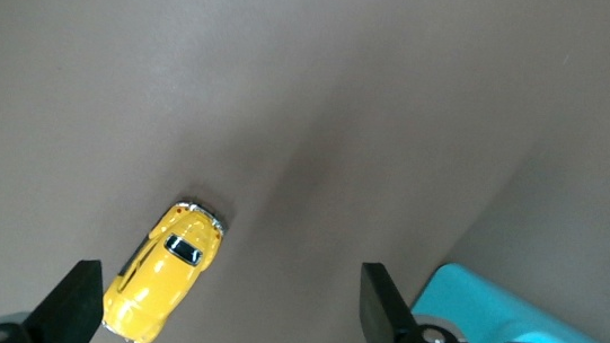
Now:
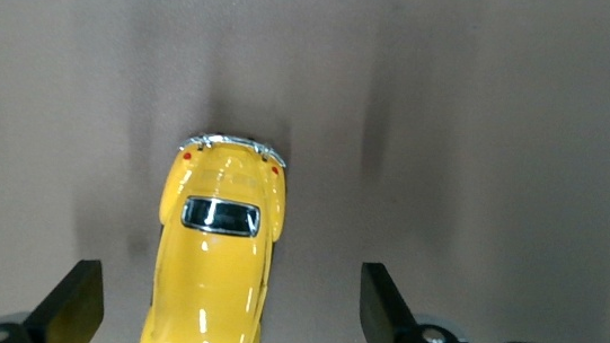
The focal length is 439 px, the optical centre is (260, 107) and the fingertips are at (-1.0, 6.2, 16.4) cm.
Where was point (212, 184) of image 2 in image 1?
[183, 230]
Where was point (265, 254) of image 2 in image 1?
[194, 276]
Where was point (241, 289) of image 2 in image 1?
[178, 288]
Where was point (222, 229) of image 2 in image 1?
[182, 255]
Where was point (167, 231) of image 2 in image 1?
[152, 245]
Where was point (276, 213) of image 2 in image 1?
[209, 258]
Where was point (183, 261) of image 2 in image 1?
[157, 262]
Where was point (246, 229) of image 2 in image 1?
[191, 260]
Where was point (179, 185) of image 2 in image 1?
[168, 223]
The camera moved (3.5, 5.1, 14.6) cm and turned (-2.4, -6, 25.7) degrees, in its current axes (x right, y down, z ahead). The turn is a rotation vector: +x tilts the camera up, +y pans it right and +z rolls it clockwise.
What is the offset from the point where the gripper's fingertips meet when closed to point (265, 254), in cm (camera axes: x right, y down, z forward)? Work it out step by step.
In image 1: (194, 276)
Lens distortion: small
Corrected for the turn = (194, 276) rotated by (2.4, 6, -25.7) degrees = (314, 257)
Disparity in x = 314 - 265 = 49 px
Pixels from centre = 314 - 260 = 54 px
Depth = (focal length * move right - pixels from centre * move ahead) / disparity = (439 * 3.5 - 54 * 14.6) / 49 = (1536.5 - 788.4) / 49 = 748.1 / 49 = 15.3 cm
Right of the camera = (x - centre x) * depth / focal length = (265 - 260) * 15.3 / 439 = 0.2 cm
Down from the camera = (y - centre y) * depth / focal length = (254 - 107) * 15.3 / 439 = 5.1 cm
Offset = (right, down, depth) - fingertips = (0.2, 5.1, 15.3) - (-1.0, 6.2, 16.4) = (1.2, -1.1, -1.1) cm
Between the fingers? maybe
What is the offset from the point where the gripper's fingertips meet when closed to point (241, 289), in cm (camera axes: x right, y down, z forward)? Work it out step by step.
In image 1: (178, 288)
Lens distortion: small
Corrected for the turn = (178, 288) rotated by (2.4, 6, -25.7) degrees = (305, 274)
Disparity in x = 305 - 241 = 64 px
Pixels from centre = 305 - 260 = 45 px
Depth = (focal length * move right - pixels from centre * move ahead) / disparity = (439 * 3.5 - 45 * 14.6) / 64 = (1536.5 - 657) / 64 = 879.5 / 64 = 13.7 cm
Right of the camera = (x - centre x) * depth / focal length = (241 - 260) * 13.7 / 439 = -0.6 cm
Down from the camera = (y - centre y) * depth / focal length = (289 - 107) * 13.7 / 439 = 5.7 cm
Offset = (right, down, depth) - fingertips = (-0.6, 5.7, 13.7) - (-1.0, 6.2, 16.4) = (0.4, -0.5, -2.7) cm
Between the fingers? maybe
